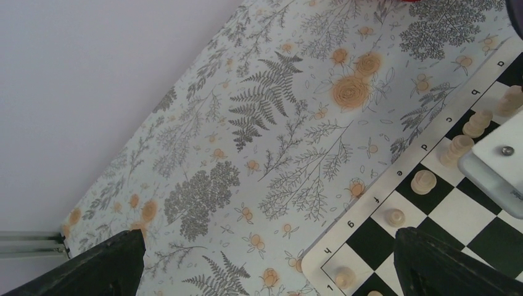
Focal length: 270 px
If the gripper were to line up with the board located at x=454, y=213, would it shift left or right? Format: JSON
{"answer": "right"}
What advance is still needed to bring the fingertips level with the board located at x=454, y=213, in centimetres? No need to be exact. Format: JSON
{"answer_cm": 13}
